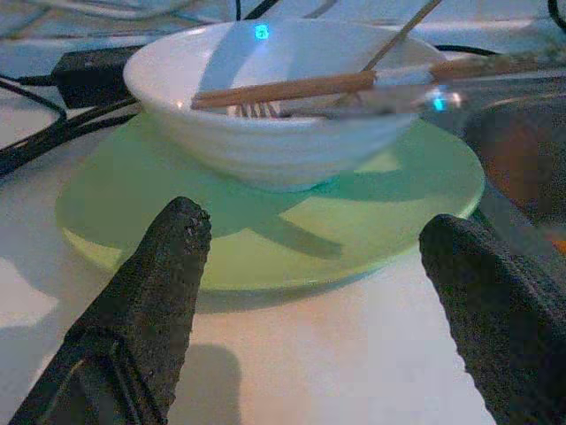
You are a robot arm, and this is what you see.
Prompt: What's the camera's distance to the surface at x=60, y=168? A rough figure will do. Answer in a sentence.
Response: The range from the camera to the surface at x=60, y=168 is 24 centimeters.

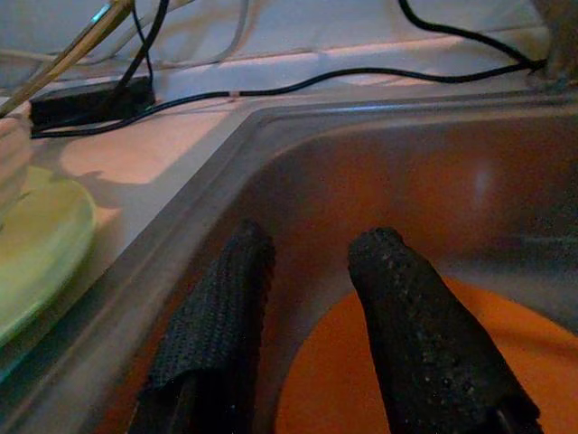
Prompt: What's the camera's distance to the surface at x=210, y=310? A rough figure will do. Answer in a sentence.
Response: The range from the camera to the surface at x=210, y=310 is 7 centimeters.

